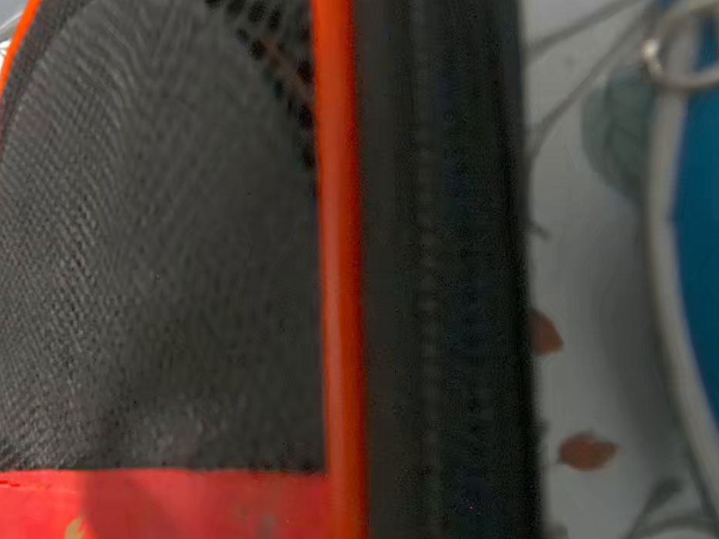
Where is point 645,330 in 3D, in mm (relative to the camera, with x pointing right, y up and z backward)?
(45, -10, -106)

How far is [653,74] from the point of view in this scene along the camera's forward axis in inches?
4.12

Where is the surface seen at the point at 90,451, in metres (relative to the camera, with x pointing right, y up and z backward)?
(-0.060, -0.038, -0.103)

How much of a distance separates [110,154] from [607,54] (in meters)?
0.091

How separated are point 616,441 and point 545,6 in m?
0.074

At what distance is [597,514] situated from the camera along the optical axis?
0.108 meters

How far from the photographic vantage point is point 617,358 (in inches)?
4.22

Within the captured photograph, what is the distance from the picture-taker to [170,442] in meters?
0.092

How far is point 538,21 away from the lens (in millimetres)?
113

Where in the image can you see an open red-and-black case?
(164,253)

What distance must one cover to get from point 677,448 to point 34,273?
135 mm

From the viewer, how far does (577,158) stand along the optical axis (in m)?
0.110

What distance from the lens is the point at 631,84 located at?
0.354ft

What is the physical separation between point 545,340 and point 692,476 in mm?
28

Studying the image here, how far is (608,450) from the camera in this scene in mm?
107
